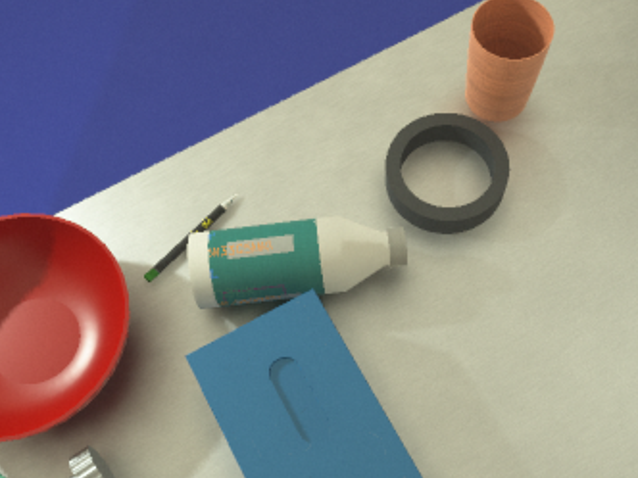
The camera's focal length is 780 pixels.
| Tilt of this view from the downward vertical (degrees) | 25 |
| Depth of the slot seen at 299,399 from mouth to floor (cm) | 0.4 |
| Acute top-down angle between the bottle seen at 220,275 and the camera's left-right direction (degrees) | 6 |
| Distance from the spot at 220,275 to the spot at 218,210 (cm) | 9.1 |
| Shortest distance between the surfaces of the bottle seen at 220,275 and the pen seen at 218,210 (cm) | 1.7 |
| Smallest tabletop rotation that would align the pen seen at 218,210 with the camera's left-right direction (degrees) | 47 |
